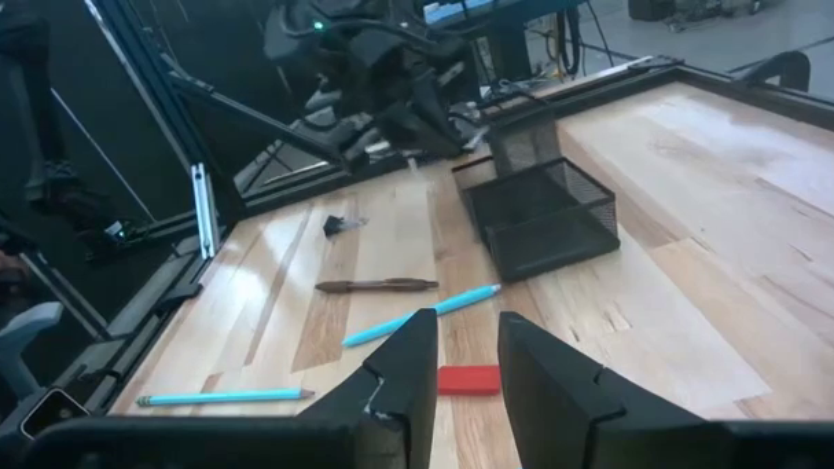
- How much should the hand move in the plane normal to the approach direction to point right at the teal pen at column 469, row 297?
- right by 2.5 centimetres; down by 11.4 centimetres
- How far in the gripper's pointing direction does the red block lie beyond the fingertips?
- about 15.7 centimetres
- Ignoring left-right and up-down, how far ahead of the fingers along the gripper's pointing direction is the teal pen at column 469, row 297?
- about 24.3 centimetres
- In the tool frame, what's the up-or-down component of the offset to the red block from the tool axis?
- down by 13.3 centimetres
